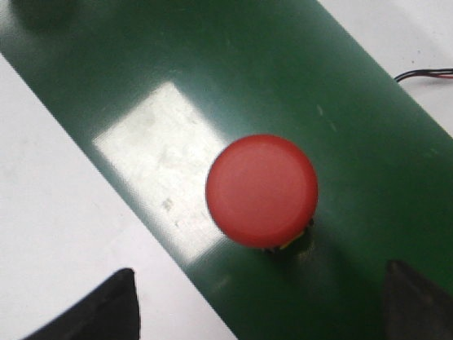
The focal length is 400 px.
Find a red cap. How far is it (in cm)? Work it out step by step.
Position in the image: (261, 192)
Edges: (248, 246), (275, 136)
Size in the image = sqrt((275 - 248)^2 + (246 - 136)^2) = 113 px
Real size ≈ 2.9 cm
Distance = focal length * real size / size in the image = 400 * 2.9 / 113 = 10.3 cm
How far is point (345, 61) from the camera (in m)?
0.214
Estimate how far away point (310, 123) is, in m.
0.211
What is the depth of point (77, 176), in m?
0.284
